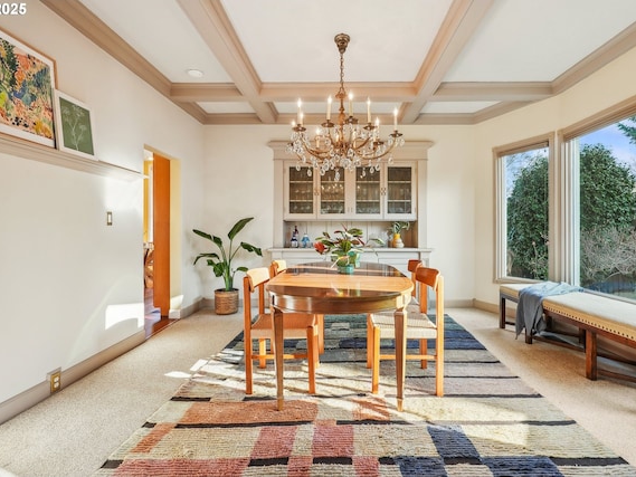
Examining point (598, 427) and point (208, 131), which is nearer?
point (598, 427)

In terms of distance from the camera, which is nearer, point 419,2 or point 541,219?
point 419,2

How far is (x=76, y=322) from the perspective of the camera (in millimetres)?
2547

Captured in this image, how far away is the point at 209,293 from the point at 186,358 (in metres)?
1.97

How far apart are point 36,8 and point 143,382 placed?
8.41 ft

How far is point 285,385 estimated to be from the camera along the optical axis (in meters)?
2.41

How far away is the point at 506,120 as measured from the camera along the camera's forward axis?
4249 millimetres

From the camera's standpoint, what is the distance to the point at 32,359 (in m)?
2.19

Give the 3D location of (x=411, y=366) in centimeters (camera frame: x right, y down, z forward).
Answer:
(76, 103, 271)

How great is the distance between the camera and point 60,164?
7.76 ft

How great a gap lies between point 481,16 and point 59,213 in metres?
3.18

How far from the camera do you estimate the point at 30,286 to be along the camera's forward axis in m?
2.17

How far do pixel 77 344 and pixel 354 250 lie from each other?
7.05ft

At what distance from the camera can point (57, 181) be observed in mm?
2361

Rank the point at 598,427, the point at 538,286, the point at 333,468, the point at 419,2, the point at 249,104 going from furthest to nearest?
1. the point at 249,104
2. the point at 538,286
3. the point at 419,2
4. the point at 598,427
5. the point at 333,468

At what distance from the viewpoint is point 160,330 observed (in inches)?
151

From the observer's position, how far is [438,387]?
221cm

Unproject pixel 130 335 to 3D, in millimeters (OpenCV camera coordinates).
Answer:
(-1720, 895, 3221)

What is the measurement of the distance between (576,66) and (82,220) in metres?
4.54

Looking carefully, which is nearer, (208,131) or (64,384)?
(64,384)

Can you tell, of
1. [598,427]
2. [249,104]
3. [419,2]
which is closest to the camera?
[598,427]

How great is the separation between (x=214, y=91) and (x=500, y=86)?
3.11m

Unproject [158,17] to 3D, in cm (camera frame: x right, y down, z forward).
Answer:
(-117, -163, 257)
